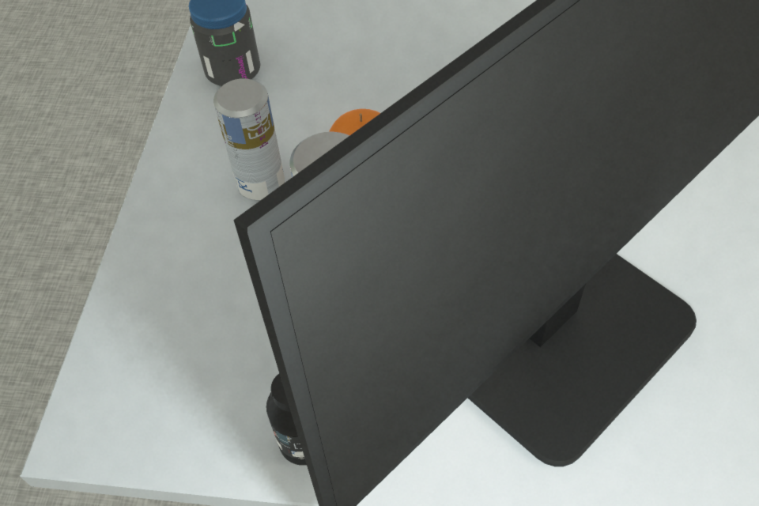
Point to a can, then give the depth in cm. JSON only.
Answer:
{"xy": [250, 137], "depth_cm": 79.4}

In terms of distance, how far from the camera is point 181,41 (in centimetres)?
236.7

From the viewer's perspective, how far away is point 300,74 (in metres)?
0.99

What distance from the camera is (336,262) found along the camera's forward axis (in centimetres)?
34.7

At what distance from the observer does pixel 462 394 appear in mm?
616

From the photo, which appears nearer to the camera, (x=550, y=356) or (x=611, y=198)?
(x=611, y=198)

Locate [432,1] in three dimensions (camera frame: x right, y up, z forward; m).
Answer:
(0.070, 0.331, 1.064)

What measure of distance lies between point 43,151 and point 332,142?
1.61 m

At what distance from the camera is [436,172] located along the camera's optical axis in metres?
0.36

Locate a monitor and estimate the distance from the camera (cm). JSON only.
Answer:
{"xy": [498, 235], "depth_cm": 46.9}

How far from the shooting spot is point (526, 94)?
0.39 meters

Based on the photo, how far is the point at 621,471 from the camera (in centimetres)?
69.2

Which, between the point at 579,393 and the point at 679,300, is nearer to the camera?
the point at 579,393

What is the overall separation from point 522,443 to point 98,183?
5.365 ft

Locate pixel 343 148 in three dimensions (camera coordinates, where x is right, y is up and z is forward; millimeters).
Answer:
(-14, 40, 308)

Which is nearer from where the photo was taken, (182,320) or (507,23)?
(507,23)

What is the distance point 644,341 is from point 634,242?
0.12 metres

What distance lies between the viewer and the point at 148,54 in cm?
233.8

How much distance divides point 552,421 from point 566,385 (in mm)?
38
